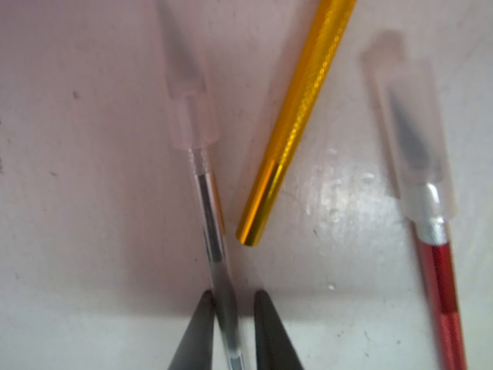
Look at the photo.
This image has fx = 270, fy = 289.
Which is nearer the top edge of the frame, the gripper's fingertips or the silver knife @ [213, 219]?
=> the silver knife @ [213, 219]
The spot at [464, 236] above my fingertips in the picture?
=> yes
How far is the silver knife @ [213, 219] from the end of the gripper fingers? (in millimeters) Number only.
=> 35
